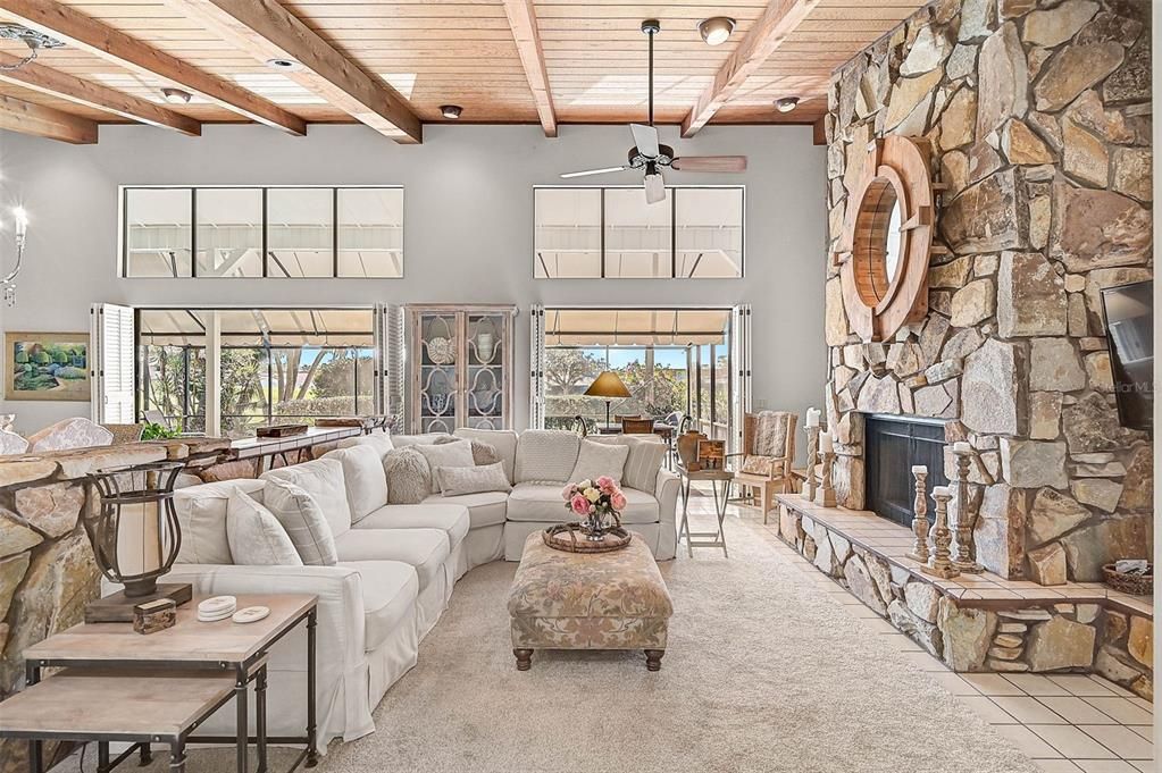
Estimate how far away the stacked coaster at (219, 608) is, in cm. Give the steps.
Opposite edges: (196, 611), (236, 606)
Physical size ~ 13.4 cm
Size in pixels = sqrt((236 - 196)**2 + (611 - 606)**2) = 40 px
Focal length ~ 640 px
Depth = focal length * physical size / size in pixels = 640 * 13.4 / 40 = 214.4 cm
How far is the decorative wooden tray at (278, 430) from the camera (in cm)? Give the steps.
Opposite edges: (255, 432), (307, 429)
Physical size ~ 35.5 cm
Size in pixels = sqrt((307 - 255)**2 + (432 - 429)**2) = 52 px
Depth = focal length * physical size / size in pixels = 640 * 35.5 / 52 = 436.9 cm
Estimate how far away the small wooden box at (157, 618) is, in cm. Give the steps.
Opposite edges: (132, 622), (176, 610)
Physical size ~ 14.4 cm
Size in pixels = sqrt((176 - 132)**2 + (622 - 610)**2) = 46 px
Depth = focal length * physical size / size in pixels = 640 * 14.4 / 46 = 200.3 cm
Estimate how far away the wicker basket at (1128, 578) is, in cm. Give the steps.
Opposite edges: (1103, 578), (1153, 582)
Physical size ~ 23.7 cm
Size in pixels = sqrt((1153 - 1103)**2 + (582 - 578)**2) = 50 px
Depth = focal length * physical size / size in pixels = 640 * 23.7 / 50 = 303.4 cm
